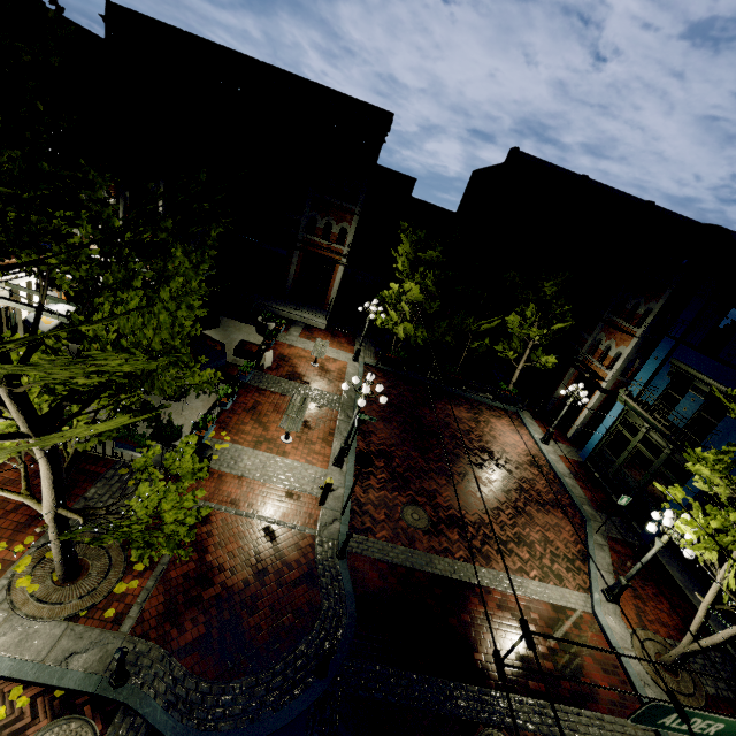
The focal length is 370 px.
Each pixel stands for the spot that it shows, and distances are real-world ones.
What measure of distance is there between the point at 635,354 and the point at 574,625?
14021mm

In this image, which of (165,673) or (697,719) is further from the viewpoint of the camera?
(165,673)

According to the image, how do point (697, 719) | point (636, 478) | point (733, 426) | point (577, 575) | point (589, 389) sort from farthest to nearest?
1. point (589, 389)
2. point (636, 478)
3. point (733, 426)
4. point (577, 575)
5. point (697, 719)

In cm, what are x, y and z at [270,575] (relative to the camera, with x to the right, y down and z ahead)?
(-229, 489, 867)

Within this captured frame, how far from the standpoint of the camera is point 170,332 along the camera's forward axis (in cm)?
374

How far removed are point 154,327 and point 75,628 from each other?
6.68m

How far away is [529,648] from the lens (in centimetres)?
320

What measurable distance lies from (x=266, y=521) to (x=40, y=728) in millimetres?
5015

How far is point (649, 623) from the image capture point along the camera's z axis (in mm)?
11055

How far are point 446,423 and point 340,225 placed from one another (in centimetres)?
1381

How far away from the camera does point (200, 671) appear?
6.81m

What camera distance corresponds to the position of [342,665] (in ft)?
25.0

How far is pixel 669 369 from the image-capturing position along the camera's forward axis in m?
16.2

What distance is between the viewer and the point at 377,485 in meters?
12.7

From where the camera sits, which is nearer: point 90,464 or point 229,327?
point 90,464

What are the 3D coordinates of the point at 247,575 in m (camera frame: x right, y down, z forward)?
(-2.77, 4.79, 8.48)

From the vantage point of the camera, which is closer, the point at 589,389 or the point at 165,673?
the point at 165,673

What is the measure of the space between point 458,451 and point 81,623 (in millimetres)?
13268

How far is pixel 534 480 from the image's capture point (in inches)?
637

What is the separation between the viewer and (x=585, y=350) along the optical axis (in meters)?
21.8

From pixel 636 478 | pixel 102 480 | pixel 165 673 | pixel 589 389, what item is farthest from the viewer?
pixel 589 389

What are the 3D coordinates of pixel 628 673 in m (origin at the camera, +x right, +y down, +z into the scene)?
(6.66, 7.80, 9.41)

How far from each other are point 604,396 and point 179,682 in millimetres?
21130
